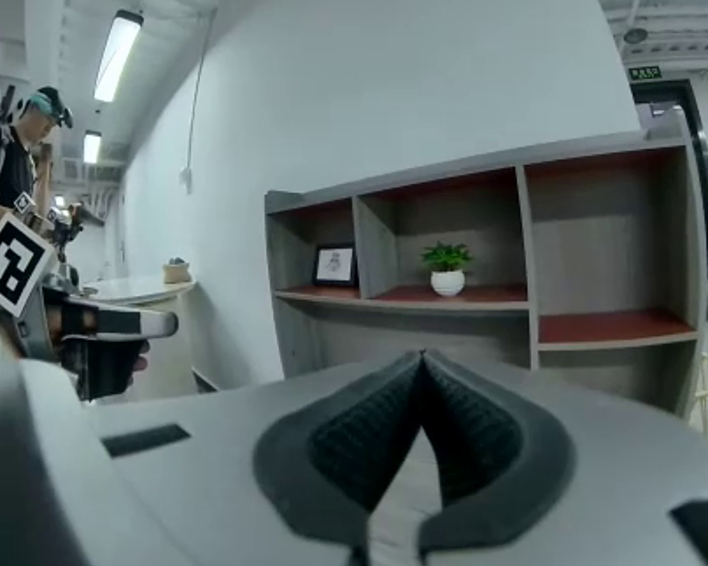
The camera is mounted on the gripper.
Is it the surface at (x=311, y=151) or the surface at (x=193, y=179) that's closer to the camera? the surface at (x=311, y=151)
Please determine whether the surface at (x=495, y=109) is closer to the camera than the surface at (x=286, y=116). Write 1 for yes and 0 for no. 1
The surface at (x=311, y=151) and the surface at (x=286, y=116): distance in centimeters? 22 cm
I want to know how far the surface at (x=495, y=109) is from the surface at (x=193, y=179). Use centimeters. 164 cm
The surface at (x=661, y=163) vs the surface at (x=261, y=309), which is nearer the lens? the surface at (x=661, y=163)
